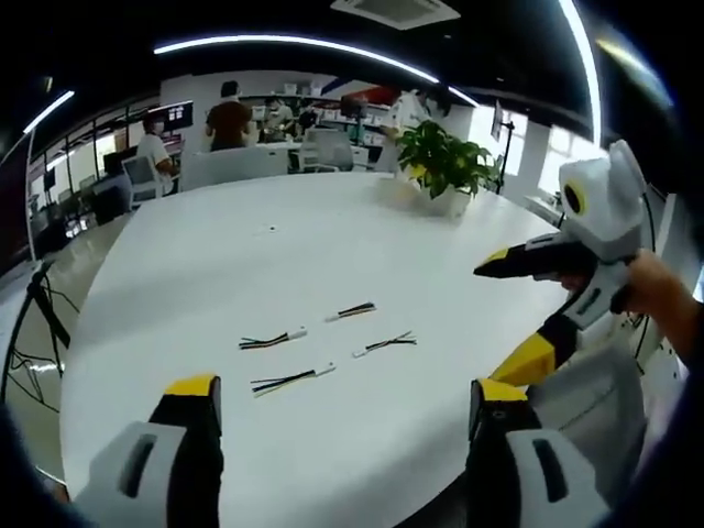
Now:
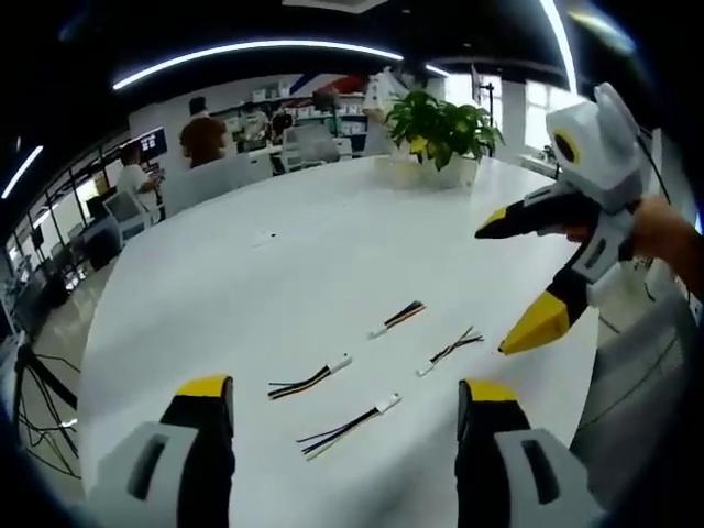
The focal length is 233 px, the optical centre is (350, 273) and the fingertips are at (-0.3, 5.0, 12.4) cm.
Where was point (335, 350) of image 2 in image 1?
[295, 323]
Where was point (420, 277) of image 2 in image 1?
[384, 285]
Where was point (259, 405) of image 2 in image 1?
[229, 351]
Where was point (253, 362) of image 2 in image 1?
[232, 321]
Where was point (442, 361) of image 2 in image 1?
[375, 351]
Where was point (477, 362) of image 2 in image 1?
[405, 359]
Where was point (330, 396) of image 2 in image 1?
[283, 355]
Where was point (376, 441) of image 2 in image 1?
[308, 394]
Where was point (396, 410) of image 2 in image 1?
[329, 376]
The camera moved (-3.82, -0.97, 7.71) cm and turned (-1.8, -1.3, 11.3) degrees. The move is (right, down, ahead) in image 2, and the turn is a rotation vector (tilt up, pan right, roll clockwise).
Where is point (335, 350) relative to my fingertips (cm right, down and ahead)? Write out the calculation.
Same point in image 1: (295, 323)
Lens distortion: small
With the camera's turn undone = (295, 323) rotated by (1.8, 1.3, -11.3) degrees = (311, 324)
Shift in y = 324 - 350 = -26 px
Pixels from centre = 324 - 273 = 51 px
Depth = (focal length × move down - pixels from centre × move ahead) / shift = (233 × (-0.97) - 51 × 7.71) / (-26) = (-226.01 - 393.21) / (-26) = -619.22 / (-26) = 23.8 cm
Right of the camera ≈ -1.6 cm
Down from the camera ≈ 8.2 cm
Offset = (right, down, depth) - fingertips = (-1.6, 8.2, 23.8) - (-0.3, 5.0, 12.4) = (-1.3, 3.2, 11.4) cm
Between the fingers? no
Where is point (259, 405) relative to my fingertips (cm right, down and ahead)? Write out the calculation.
Same point in image 1: (229, 351)
Lens distortion: too large to triangulate
Depth ≈ 19.2 cm
Right of the camera ≈ -9.1 cm
Down from the camera ≈ 13.1 cm
Offset = (right, down, depth) - fingertips = (-9.1, 13.1, 19.2) - (-0.3, 5.0, 12.4) = (-8.8, 8.1, 6.8) cm
Between the fingers? no
